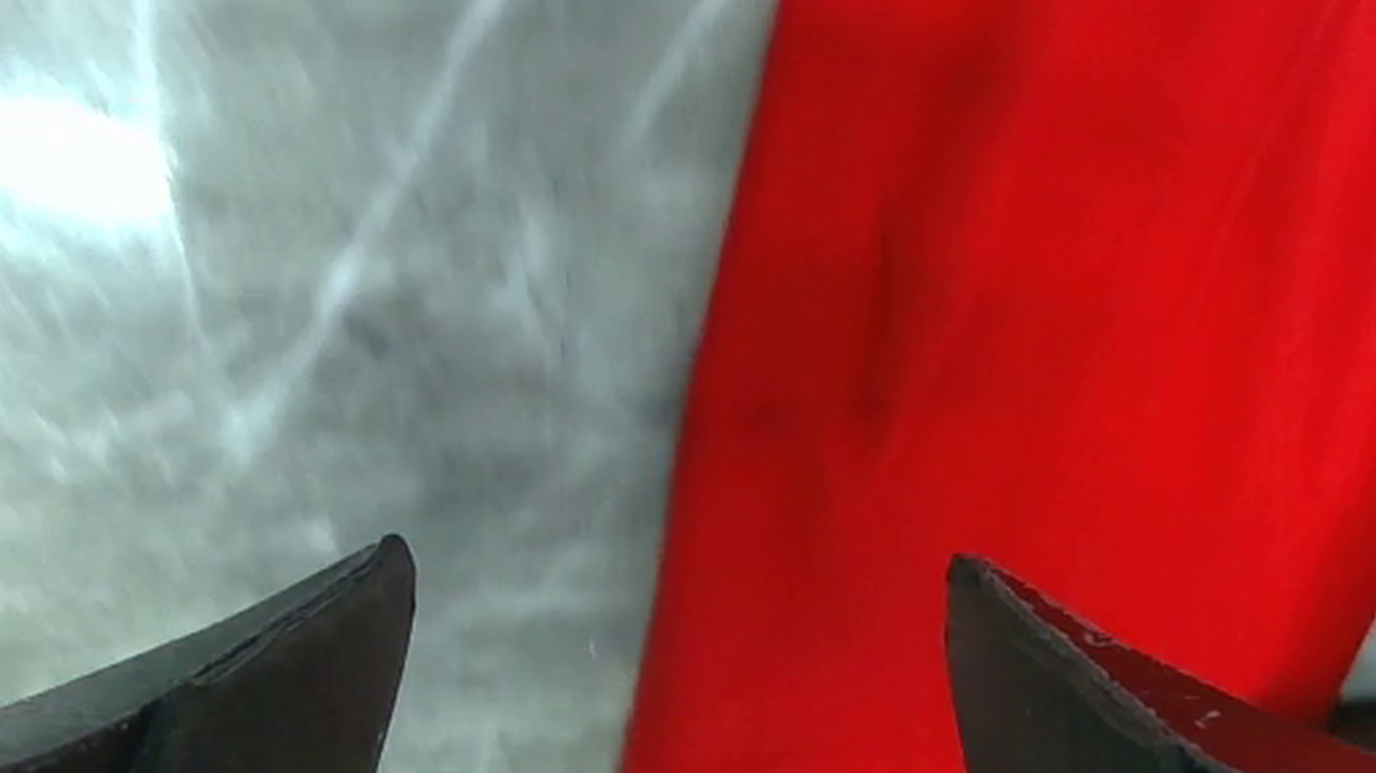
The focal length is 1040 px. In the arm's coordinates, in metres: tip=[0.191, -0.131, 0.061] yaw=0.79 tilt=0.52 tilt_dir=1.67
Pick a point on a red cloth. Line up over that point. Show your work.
Red cloth: pixel (1152, 210)
Where the gripper would land: (586, 413)
Error right in the image ~ 0.113 m
Error up in the image ~ 0.032 m
Image right, in the arm's axes = (cos(yaw), sin(yaw)) = (cos(0.79), sin(0.79)) = (0.704, 0.710)
Image up, in the arm's axes = (-sin(yaw), cos(yaw)) = (-0.710, 0.704)
Move = error right * image right + error up * image up = 0.113 * (0.704, 0.710) + 0.032 * (-0.710, 0.704) = (0.057, 0.103) m
Target = tip + move = (0.191, -0.131) + (0.057, 0.103) = (0.248, -0.028) m
Length of the move = sqrt(0.057**2 + 0.103**2) = 0.118 m
Lined up before moving (within 0.02 m)? 0.118 >= 0.02, so no
